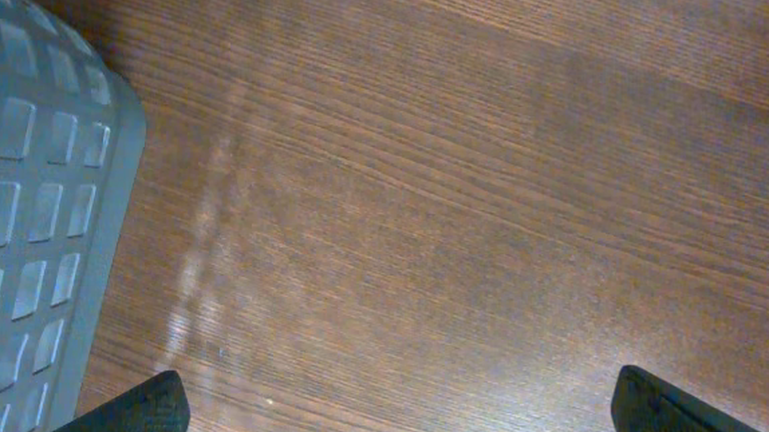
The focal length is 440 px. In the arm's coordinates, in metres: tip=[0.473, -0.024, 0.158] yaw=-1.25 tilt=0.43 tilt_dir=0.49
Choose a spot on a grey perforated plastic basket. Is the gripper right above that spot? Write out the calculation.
Grey perforated plastic basket: pixel (58, 111)
Going straight down, the gripper lands at: (421, 286)
Offset right in the image ≈ -0.152 m
Offset up in the image ≈ 0.083 m
Image right, in the arm's axes = (cos(yaw), sin(yaw)) = (cos(-1.25), sin(-1.25)) = (0.315, -0.949)
Image up, in the arm's axes = (-sin(yaw), cos(yaw)) = (0.949, 0.315)
Move = offset right × image right + offset up × image up = -0.152 × (0.315, -0.949) + 0.083 × (0.949, 0.315) = (0.031, 0.170) m
Goal = tip + move = (0.473, -0.024) + (0.031, 0.170) = (0.504, 0.146) m
Length of the move = √(0.031² + 0.170²) = 0.173 m
Lined up (within 0.02 m)? 0.173 ≥ 0.02, so no
